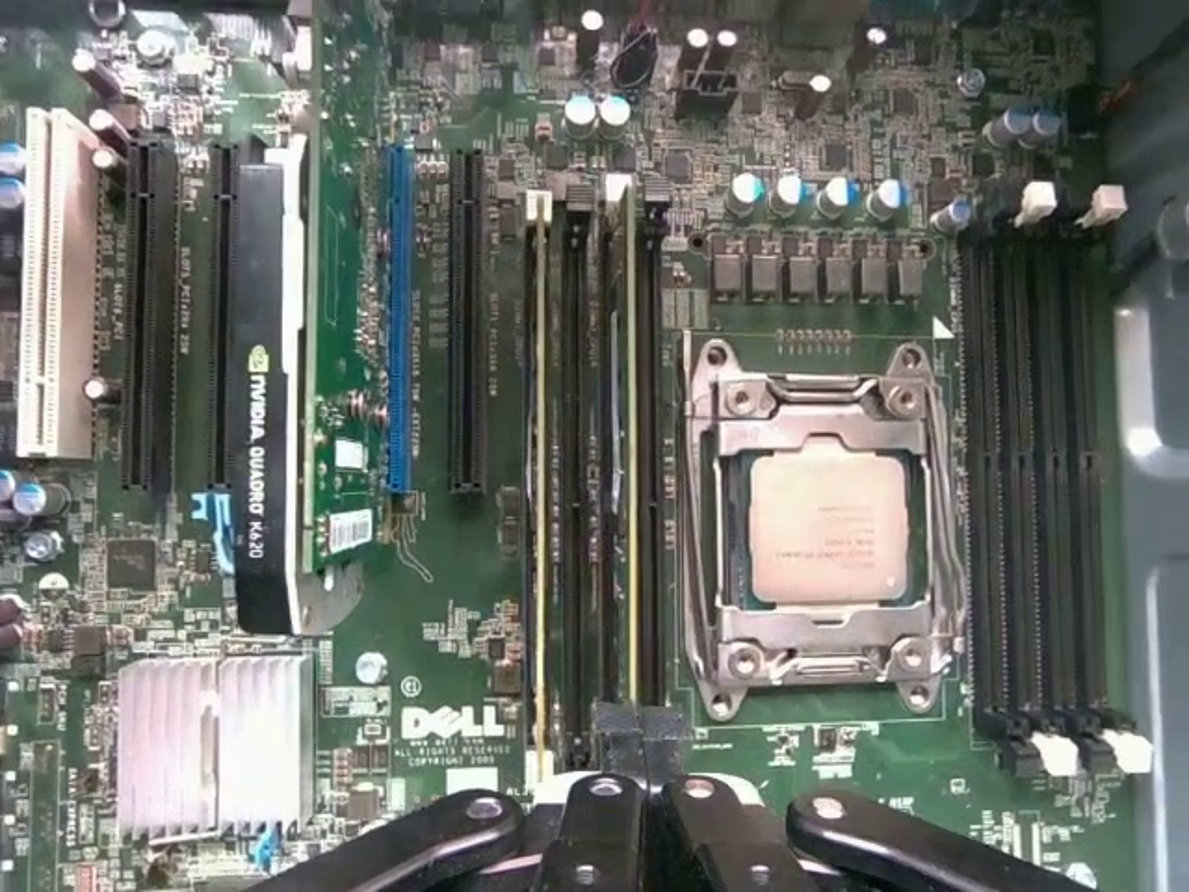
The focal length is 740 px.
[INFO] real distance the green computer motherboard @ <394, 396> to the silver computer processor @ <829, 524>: 12.0 cm.
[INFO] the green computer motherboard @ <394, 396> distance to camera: 19.0 cm.
